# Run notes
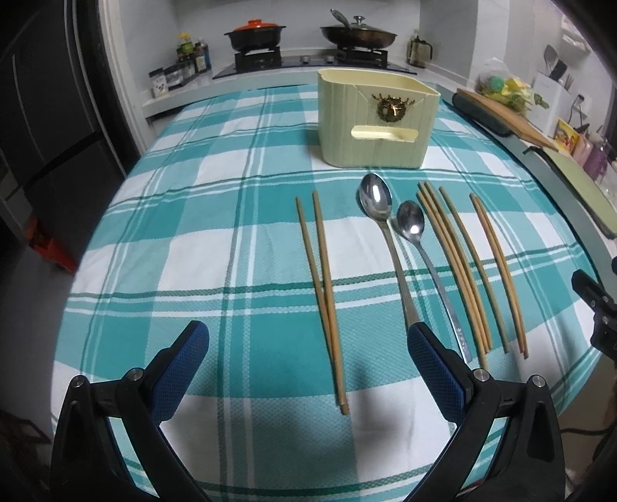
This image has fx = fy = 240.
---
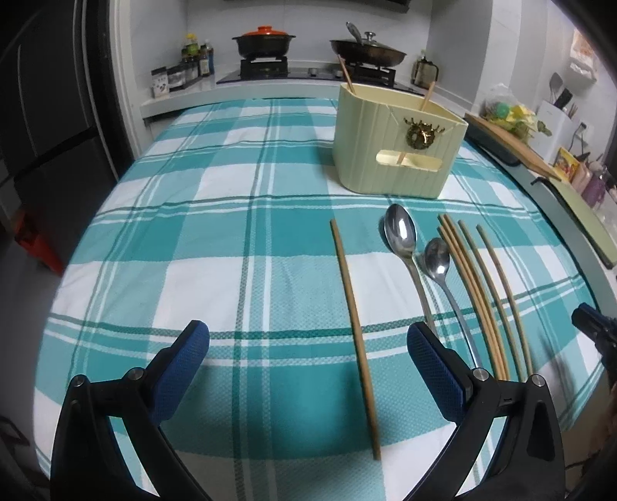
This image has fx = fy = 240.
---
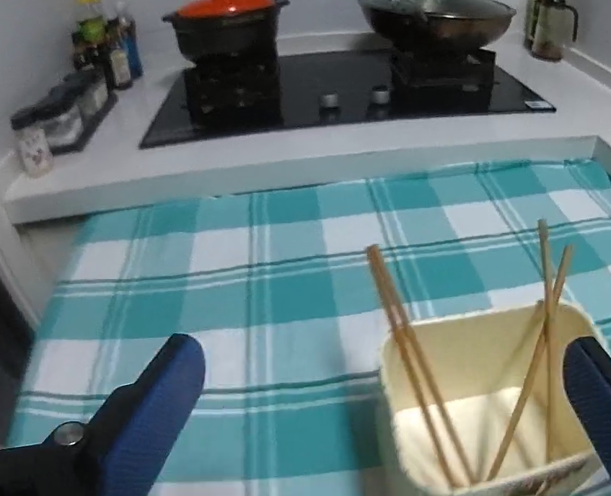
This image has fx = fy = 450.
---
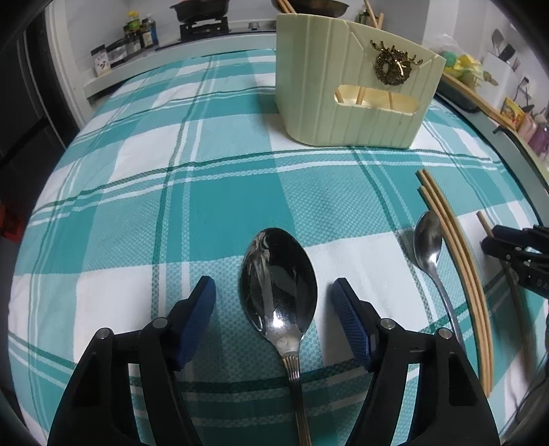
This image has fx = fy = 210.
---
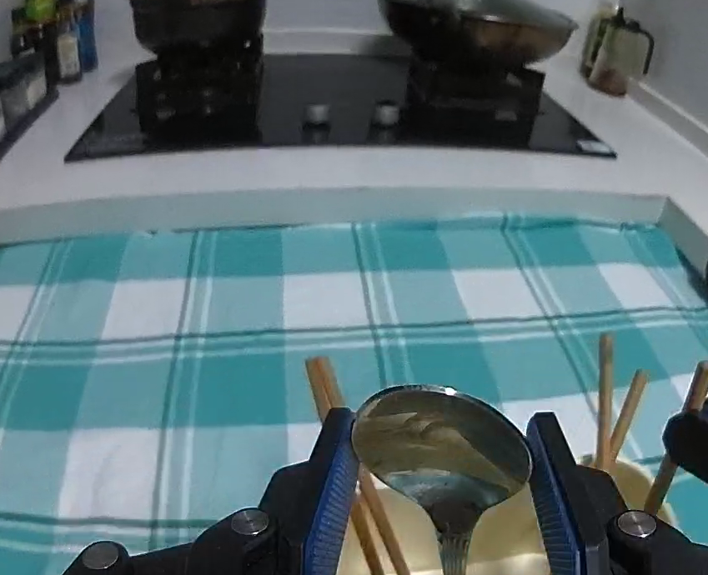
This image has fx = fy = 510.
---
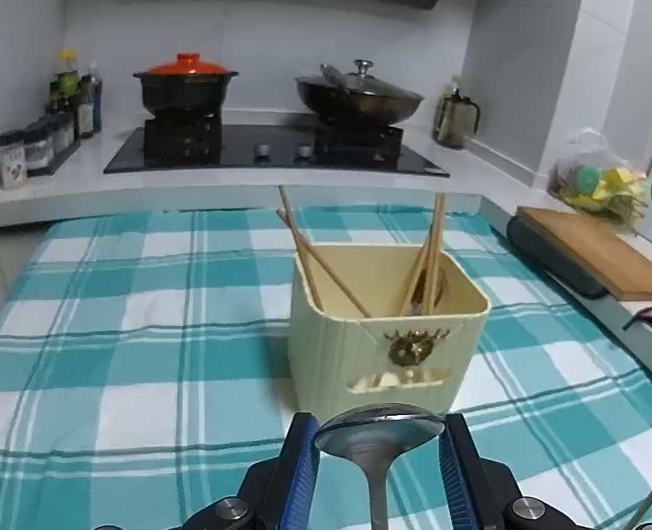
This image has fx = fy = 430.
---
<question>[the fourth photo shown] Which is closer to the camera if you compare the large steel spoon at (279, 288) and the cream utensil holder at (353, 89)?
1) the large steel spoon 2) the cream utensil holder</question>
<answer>1</answer>
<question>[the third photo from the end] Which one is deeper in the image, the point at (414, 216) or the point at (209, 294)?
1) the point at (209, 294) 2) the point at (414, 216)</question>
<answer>2</answer>
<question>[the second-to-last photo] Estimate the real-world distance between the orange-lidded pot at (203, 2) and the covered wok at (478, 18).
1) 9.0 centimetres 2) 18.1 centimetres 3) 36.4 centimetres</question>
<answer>3</answer>
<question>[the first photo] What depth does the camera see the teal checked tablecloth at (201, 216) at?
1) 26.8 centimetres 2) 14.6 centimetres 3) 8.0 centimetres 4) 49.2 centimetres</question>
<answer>1</answer>
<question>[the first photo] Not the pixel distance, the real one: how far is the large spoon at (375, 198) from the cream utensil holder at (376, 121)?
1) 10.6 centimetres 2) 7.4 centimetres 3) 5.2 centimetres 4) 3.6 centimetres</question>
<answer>1</answer>
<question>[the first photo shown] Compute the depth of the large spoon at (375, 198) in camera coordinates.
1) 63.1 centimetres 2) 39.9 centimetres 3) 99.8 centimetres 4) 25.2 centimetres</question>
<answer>4</answer>
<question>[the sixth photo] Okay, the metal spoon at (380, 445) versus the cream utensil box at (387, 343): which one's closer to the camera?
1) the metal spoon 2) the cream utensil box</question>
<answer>1</answer>
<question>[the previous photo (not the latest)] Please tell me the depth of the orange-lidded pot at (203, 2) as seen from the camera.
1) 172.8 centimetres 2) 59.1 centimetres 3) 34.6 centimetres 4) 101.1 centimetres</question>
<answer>2</answer>
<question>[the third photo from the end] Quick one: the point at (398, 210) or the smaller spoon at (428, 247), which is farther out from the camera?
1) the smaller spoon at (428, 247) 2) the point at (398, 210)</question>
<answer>2</answer>
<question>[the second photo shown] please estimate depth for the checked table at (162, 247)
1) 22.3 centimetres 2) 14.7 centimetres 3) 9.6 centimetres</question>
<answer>1</answer>
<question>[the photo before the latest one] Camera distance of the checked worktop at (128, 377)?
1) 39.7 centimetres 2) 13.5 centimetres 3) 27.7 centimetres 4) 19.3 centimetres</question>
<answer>1</answer>
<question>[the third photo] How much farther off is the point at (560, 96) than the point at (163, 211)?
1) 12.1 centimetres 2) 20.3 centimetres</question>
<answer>1</answer>
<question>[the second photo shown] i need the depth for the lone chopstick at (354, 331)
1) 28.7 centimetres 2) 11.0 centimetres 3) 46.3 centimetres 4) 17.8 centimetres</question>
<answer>4</answer>
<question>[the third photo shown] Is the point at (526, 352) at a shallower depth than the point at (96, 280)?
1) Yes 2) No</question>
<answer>1</answer>
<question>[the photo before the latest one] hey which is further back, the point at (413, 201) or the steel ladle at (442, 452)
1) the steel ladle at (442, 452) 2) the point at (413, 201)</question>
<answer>2</answer>
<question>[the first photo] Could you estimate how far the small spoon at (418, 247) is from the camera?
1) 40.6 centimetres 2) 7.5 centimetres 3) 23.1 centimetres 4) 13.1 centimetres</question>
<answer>3</answer>
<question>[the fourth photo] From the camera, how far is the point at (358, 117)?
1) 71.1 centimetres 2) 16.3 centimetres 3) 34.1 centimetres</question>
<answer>2</answer>
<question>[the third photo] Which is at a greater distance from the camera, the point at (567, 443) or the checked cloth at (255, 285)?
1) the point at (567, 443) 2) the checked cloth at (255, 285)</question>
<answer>2</answer>
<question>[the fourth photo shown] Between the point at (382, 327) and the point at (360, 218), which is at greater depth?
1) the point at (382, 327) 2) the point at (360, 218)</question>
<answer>2</answer>
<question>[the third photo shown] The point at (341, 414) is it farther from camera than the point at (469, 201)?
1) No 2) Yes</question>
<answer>1</answer>
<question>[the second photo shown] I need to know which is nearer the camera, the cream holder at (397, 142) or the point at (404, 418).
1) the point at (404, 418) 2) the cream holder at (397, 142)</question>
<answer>1</answer>
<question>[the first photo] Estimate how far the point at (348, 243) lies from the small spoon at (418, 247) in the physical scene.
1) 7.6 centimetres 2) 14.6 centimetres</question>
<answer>1</answer>
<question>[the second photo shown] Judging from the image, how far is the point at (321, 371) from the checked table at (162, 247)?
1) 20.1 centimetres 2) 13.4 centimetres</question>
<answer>1</answer>
